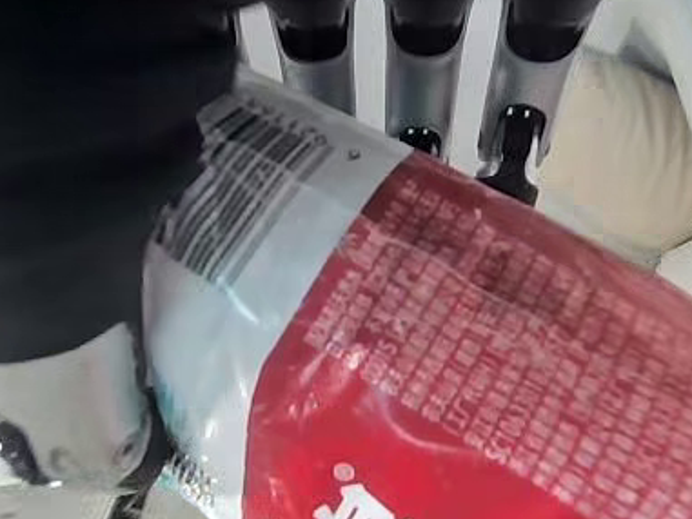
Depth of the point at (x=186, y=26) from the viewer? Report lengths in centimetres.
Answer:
5.4 cm, roughly.
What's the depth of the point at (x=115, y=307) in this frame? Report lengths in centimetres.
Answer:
I'd say 6.7 cm.
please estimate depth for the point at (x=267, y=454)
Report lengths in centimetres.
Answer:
Somewhere near 7.3 cm.
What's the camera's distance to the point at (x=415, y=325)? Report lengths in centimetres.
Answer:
Depth: 7.1 cm.
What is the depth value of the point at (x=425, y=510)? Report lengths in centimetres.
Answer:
About 6.7 cm.
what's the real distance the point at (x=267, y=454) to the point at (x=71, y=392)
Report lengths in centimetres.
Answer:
I'd say 2.6 cm.
